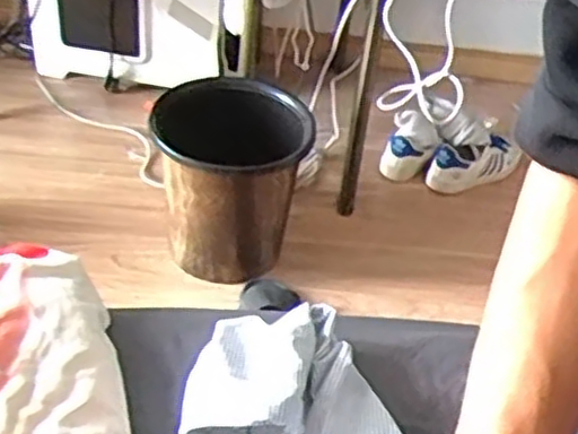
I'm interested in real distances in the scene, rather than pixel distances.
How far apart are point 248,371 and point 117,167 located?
1087 millimetres

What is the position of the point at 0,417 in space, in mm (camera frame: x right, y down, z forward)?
(-214, 149, 599)

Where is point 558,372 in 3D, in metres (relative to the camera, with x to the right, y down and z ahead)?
(0.131, 0.075, 0.378)

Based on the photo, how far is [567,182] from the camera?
37.8 cm

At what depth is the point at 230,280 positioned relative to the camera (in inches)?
54.10

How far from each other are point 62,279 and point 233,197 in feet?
1.835

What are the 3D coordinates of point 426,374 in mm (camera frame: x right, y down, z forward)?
(127, 145, 725)

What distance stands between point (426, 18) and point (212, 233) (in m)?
0.857

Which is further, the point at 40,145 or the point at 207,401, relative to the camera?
the point at 40,145

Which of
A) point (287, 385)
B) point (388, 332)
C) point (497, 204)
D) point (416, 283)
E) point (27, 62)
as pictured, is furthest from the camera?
point (27, 62)

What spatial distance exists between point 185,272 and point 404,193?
20.27 inches

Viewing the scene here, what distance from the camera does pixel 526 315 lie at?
38.6cm

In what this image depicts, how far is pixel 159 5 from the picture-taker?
65.50 inches

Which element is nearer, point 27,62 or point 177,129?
point 177,129

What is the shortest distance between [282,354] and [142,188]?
3.258 feet

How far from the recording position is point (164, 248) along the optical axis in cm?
143.7

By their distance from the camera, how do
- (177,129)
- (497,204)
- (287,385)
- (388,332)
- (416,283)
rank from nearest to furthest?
1. (287,385)
2. (388,332)
3. (177,129)
4. (416,283)
5. (497,204)

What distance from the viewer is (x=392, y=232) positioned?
156.2 centimetres

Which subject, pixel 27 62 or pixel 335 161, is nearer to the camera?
pixel 335 161

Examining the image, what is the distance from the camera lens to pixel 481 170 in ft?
5.414

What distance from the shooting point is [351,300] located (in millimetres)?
1412

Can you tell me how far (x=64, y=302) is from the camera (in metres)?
0.683

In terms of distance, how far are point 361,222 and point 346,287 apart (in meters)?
0.188
